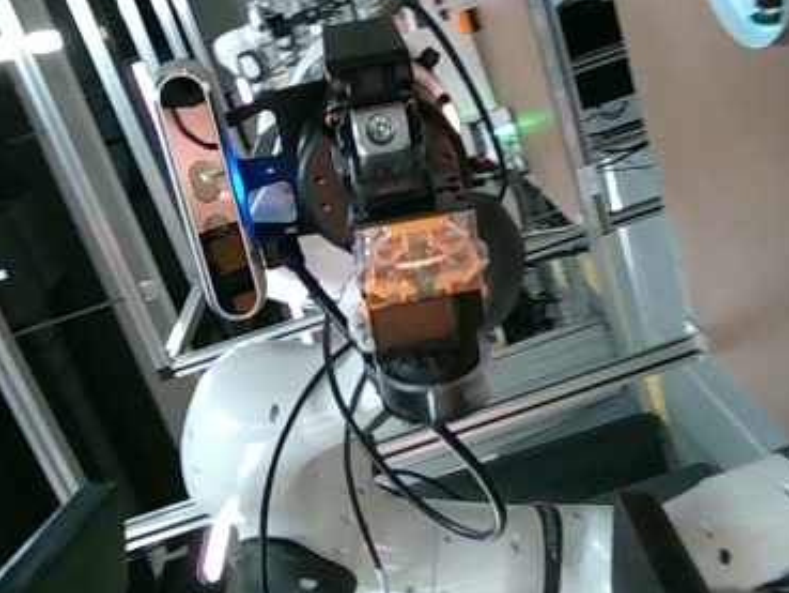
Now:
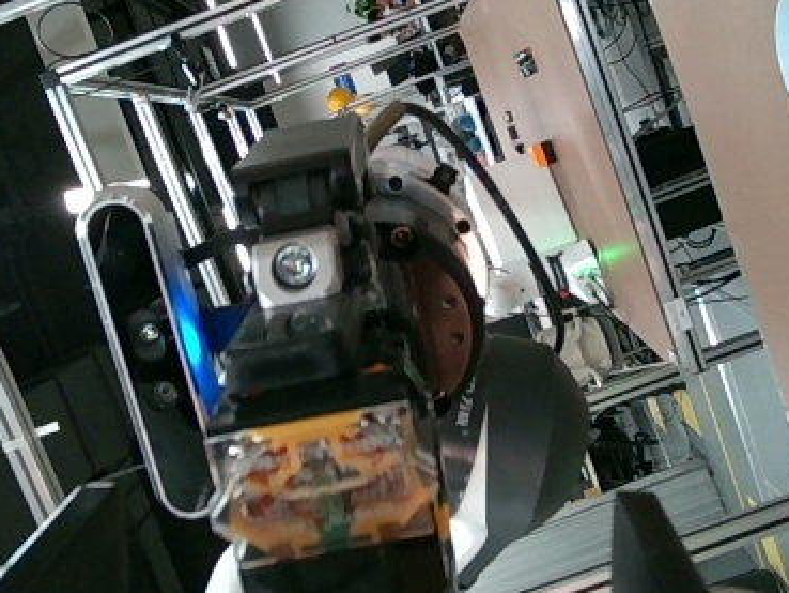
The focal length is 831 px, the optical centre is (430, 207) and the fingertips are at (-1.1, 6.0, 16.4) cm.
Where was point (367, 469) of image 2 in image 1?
[447, 250]
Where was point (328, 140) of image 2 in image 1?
[391, 40]
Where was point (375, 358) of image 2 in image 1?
[443, 187]
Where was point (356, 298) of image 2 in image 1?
[417, 150]
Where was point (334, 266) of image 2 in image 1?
[407, 129]
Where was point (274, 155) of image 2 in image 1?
[355, 50]
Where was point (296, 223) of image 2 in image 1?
[373, 99]
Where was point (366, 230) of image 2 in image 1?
[412, 103]
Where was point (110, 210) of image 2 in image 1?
[174, 81]
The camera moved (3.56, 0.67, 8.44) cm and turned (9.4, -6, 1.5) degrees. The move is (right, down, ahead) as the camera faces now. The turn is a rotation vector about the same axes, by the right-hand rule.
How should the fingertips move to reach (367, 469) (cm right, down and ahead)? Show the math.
Match in image 1: (447, 250)
Lens distortion: small
With the camera's turn undone = (447, 250) rotated by (-9.4, 6, -1.5) degrees = (539, 388)
Shift in x = 539 − 367 = 172 px
Pixels from centre = 539 − 430 = 109 px
Depth = (focal length × move right − pixels from centre × move ahead) / shift = (831 × 3.56 − 109 × 8.44) / 172 = (2958.36 − 919.96) / 172 = 2038.4 / 172 = 11.9 cm
Right of the camera = (x − centre x) × depth / focal length = (367 − 430) × 11.9 / 831 = -0.9 cm
Down from the camera = (y − centre y) × depth / focal length = (469 − 207) × 11.9 / 831 = 3.8 cm
From the fingertips = (right, down, depth) − fingertips = (-0.9, 3.8, 11.9) − (-1.1, 6.0, 16.4) = (0.2, -2.2, -4.5) cm
Is that point where the fingertips would close? no
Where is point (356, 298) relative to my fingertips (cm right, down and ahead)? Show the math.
Match in image 1: (417, 150)
Lens distortion: small
With the camera's turn undone = (417, 150) rotated by (-9.4, 6, -1.5) degrees = (505, 286)
Shift in x = 505 − 356 = 149 px
Pixels from centre = 505 − 430 = 75 px
Depth = (focal length × move right − pixels from centre × move ahead) / shift = (831 × 3.56 − 75 × 8.44) / 149 = (2958.36 − 633) / 149 = 2325.36 / 149 = 15.6 cm
Right of the camera = (x − centre x) × depth / focal length = (356 − 430) × 15.6 / 831 = -1.4 cm
Down from the camera = (y − centre y) × depth / focal length = (298 − 207) × 15.6 / 831 = 1.7 cm
From the fingertips = (right, down, depth) − fingertips = (-1.4, 1.7, 15.6) − (-1.1, 6.0, 16.4) = (-0.3, -4.3, -0.8) cm
Is that point where the fingertips would close? no
